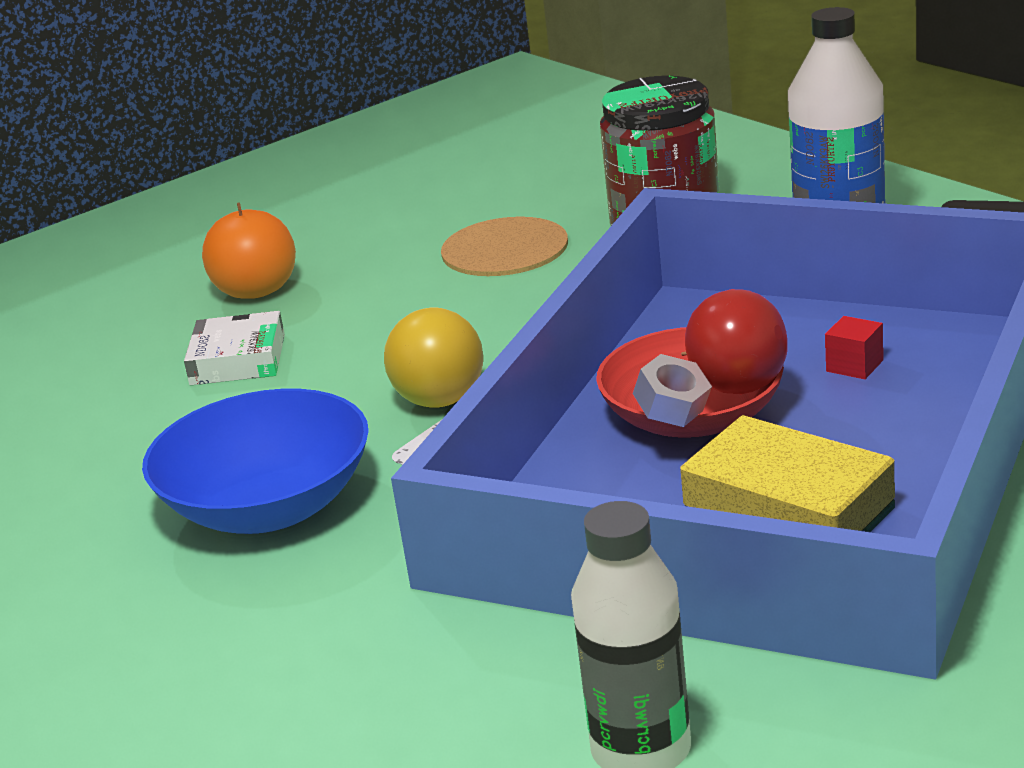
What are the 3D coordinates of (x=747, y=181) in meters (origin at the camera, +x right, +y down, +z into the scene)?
(0.195, -0.167, 1.469)

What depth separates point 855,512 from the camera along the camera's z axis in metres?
0.986

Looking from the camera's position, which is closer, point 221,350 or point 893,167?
point 221,350

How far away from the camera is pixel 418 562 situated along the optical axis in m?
1.006

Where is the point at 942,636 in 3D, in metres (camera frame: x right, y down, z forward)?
(0.218, 0.128, 0.899)

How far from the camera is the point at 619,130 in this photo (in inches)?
53.15

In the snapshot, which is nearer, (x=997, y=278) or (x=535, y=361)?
(x=535, y=361)

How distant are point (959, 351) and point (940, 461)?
137 mm

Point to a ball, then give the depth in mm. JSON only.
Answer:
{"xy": [433, 357], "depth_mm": 1157}

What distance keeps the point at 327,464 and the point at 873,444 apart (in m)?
0.342

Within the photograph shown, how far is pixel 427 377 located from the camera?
1.160 meters

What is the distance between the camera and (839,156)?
4.158ft

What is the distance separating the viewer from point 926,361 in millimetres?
1169

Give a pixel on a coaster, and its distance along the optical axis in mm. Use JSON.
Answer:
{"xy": [504, 246], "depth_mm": 1405}

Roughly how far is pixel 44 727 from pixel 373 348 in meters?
0.425

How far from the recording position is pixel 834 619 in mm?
904

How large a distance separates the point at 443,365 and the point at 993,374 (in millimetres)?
352

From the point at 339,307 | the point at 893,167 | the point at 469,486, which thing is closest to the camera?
the point at 469,486

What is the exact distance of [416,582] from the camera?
3.329ft
